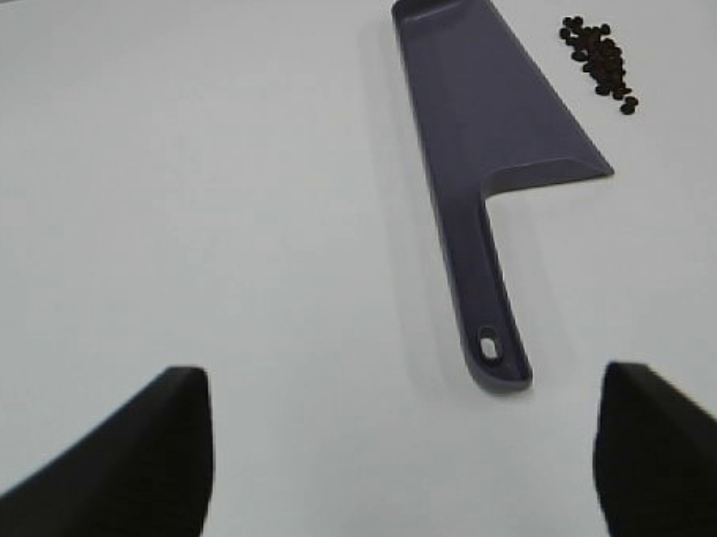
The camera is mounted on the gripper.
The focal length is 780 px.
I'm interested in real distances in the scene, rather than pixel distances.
The spot at (610, 221) to the spot at (670, 285), how far? Reply in plain English.
=> Around 54mm.
The spot at (312, 515) to the spot at (421, 197), how far? Reply in plain English.
=> Around 204mm.
The spot at (290, 355) to the spot at (399, 145), how far? Reply in plain English.
=> Around 169mm.
In terms of depth, which comes first from the camera: the spot at (670, 285) or the spot at (399, 145)? Reply in plain English.
=> Going with the spot at (670, 285).
Identify the one closer to the camera: the spot at (610, 221) or the spot at (312, 515). Reply in plain English.
=> Going with the spot at (312, 515).
What's the z-distance of the spot at (159, 66) from the camera? Reply in plain English.
=> Close to 588mm.
